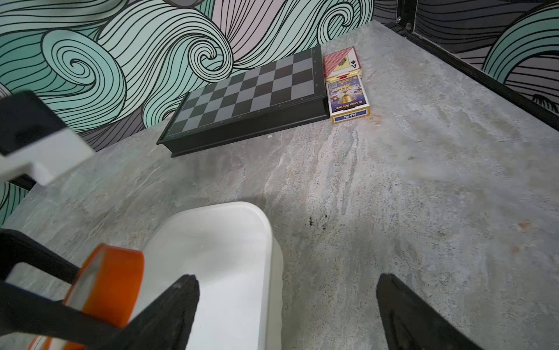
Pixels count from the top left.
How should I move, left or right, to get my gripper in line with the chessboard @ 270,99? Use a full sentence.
Relative to my fingers, the chessboard @ 270,99 is on my left.
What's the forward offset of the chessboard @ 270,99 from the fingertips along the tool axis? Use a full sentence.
The approach depth from the fingertips to the chessboard @ 270,99 is about 12.5 in.
